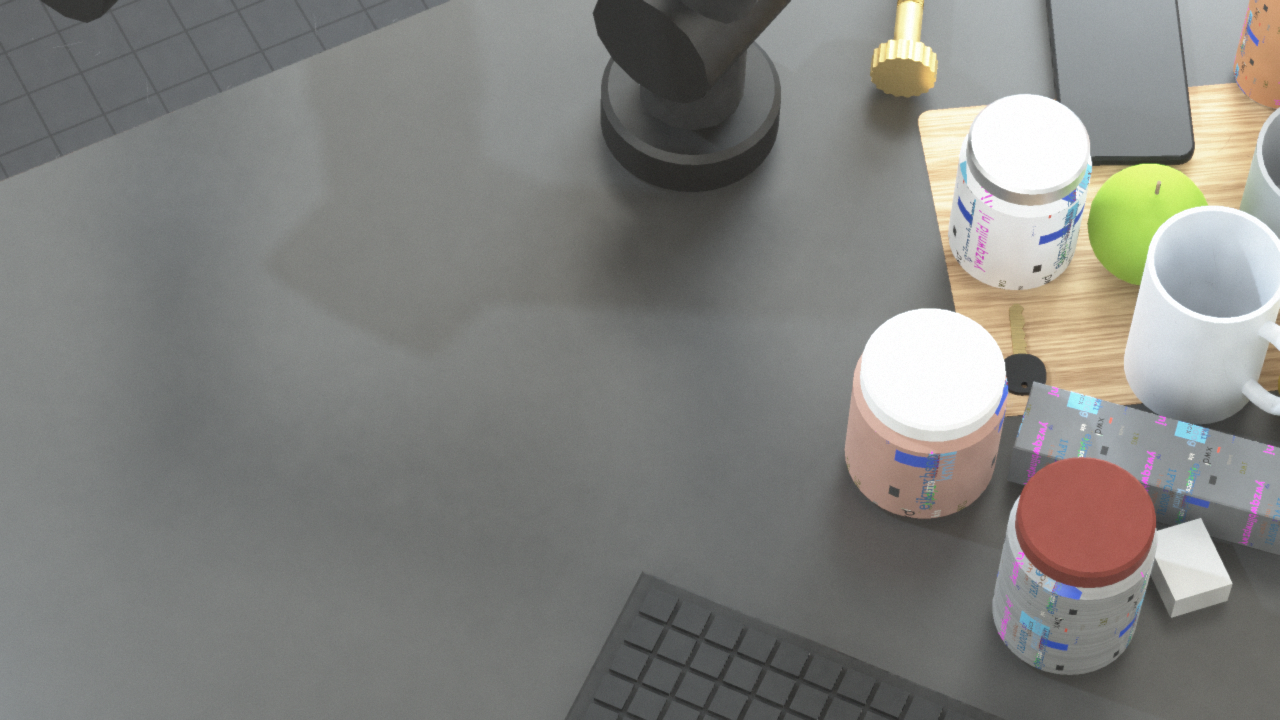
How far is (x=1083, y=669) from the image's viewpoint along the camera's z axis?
2.060 metres

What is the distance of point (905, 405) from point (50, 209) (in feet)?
1.694

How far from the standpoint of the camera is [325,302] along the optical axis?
7.174 feet

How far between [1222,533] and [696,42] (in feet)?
1.280

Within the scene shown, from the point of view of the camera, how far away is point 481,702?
205.5cm

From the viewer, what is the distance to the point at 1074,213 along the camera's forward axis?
84.62 inches

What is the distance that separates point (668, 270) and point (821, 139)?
0.128m

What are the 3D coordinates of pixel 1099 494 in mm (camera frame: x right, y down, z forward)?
(237, 69, 2004)

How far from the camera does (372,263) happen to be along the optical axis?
86.66 inches

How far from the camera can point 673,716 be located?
2033mm

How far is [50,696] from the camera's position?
2.051m

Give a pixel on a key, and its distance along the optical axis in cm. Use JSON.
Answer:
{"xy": [1021, 361], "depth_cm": 217.0}

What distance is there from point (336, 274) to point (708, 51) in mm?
253

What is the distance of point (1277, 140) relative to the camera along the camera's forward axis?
7.187ft

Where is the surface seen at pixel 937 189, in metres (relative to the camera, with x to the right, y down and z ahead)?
(0.171, -0.098, 2.235)

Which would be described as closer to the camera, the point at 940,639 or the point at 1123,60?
the point at 940,639

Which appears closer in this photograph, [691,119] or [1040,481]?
[1040,481]

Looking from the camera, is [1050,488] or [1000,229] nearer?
[1050,488]
